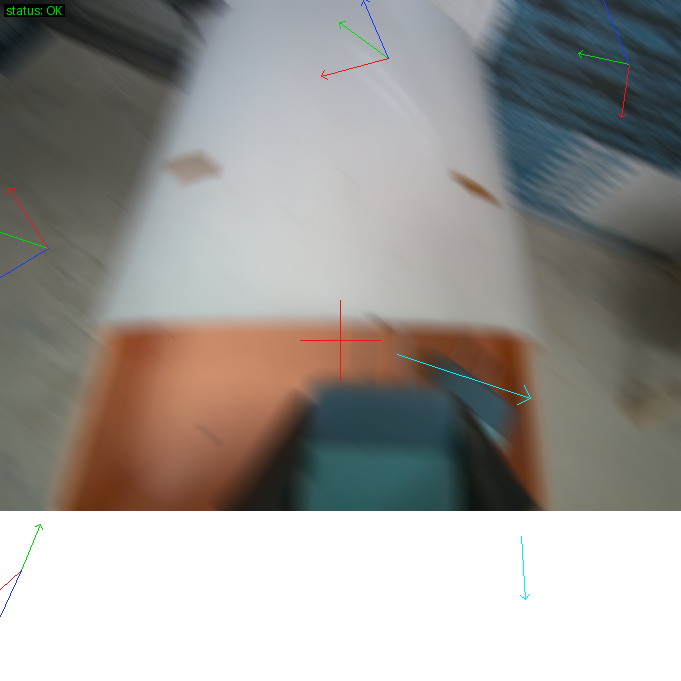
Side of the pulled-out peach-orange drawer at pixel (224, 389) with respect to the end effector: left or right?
Left
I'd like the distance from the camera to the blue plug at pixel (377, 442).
Around 8.1 centimeters
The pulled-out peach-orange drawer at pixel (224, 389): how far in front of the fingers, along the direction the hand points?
Around 3.9 centimeters
